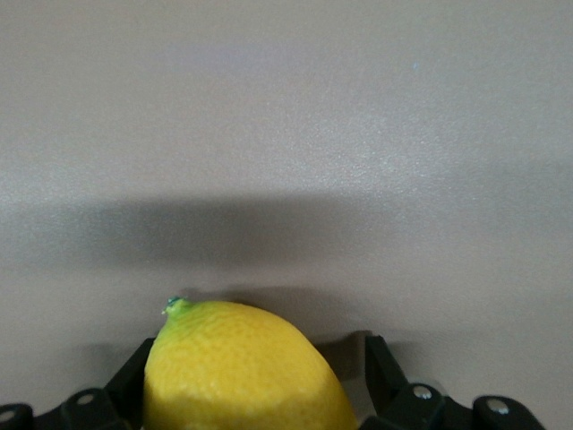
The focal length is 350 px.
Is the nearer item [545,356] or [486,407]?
[486,407]

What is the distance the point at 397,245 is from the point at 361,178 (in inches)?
1.24

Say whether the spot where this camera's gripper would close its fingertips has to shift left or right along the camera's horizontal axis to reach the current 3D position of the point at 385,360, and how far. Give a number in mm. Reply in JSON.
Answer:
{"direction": "right", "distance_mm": 46}

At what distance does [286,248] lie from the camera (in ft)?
0.477

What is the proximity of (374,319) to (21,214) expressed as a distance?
6.21 inches

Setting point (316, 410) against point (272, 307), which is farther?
point (272, 307)

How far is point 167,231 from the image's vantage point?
0.480 ft

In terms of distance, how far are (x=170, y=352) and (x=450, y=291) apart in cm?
11.2

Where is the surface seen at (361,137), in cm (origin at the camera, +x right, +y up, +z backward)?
(3.0, 3.2, -14.2)

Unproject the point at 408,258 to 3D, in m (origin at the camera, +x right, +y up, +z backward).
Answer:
(0.050, -0.017, -0.144)

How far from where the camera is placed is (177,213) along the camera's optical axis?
0.146 meters

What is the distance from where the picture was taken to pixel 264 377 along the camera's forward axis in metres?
0.106

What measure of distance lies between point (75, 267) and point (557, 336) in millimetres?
206

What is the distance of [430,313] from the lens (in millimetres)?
145

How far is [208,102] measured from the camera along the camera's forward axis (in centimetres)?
14.3

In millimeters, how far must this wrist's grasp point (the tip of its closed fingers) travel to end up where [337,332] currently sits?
37

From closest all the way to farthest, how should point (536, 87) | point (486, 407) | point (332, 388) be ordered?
1. point (486, 407)
2. point (332, 388)
3. point (536, 87)

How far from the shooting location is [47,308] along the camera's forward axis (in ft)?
0.492

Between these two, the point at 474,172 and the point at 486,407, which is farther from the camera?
the point at 474,172

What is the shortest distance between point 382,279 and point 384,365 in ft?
0.115

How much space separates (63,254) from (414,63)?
0.553 feet

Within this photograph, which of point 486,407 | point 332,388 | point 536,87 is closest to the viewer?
point 486,407

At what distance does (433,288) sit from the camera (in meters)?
0.144

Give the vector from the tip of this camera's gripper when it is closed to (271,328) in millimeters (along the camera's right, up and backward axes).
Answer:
(5, 20, 42)

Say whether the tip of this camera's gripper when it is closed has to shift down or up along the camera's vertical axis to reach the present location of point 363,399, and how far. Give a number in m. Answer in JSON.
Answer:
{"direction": "down", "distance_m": 0.019}

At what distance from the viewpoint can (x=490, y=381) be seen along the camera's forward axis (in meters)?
0.146

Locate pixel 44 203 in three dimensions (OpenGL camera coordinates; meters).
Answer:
(-0.105, 0.005, -0.147)
